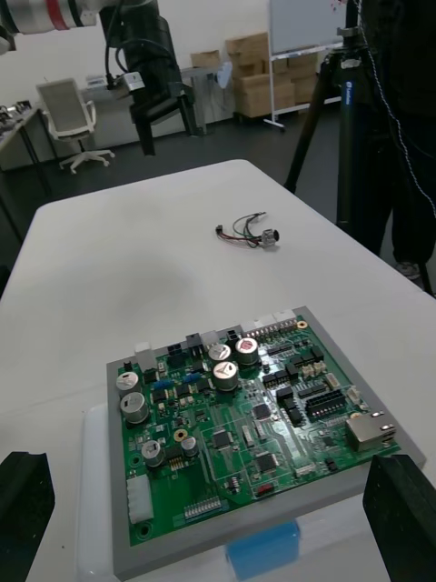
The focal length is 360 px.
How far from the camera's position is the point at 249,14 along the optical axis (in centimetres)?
429.0

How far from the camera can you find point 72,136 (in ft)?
13.174

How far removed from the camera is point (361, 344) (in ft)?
1.576

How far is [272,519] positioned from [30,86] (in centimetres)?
516.9

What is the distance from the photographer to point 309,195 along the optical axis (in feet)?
9.115

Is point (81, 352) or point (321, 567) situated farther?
point (81, 352)

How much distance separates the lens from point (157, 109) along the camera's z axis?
0.593m

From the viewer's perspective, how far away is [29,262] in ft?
2.740

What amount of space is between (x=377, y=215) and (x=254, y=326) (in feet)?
3.139

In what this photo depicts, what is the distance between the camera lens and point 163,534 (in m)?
0.200

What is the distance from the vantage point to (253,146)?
13.271 ft

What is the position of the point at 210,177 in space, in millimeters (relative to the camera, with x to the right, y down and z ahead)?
(-9, -367, 1147)

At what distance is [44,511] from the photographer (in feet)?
0.325

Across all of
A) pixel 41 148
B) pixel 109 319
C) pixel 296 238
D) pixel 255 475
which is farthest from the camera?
pixel 41 148

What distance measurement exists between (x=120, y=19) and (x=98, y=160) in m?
4.322

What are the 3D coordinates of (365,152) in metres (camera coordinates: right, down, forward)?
(0.424, -0.388, 0.985)

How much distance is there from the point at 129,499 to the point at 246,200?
2.741 feet

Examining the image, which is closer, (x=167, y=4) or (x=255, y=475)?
(x=255, y=475)

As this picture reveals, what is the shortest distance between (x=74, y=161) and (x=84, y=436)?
4.616 m

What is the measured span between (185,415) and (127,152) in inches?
194.05

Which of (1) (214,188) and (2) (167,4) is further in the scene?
(2) (167,4)

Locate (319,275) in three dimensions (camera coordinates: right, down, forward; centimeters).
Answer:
(18.6, -2.8, 62.5)

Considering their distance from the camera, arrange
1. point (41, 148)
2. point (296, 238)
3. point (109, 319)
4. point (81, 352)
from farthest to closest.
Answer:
point (41, 148), point (296, 238), point (109, 319), point (81, 352)
